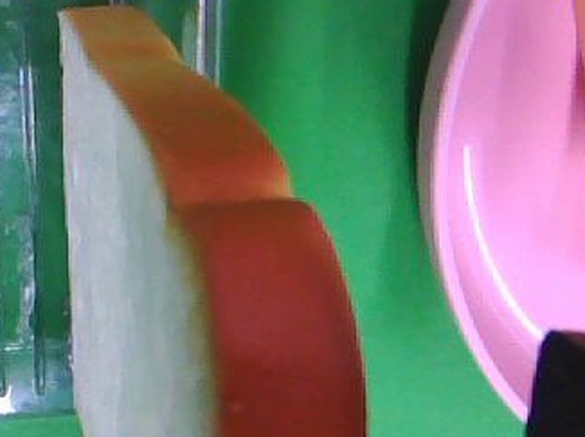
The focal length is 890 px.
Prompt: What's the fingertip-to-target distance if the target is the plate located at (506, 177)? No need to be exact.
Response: approximately 15 cm

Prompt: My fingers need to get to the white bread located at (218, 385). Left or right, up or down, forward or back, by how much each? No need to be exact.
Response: 0 cm to the right, 1 cm up, 2 cm back

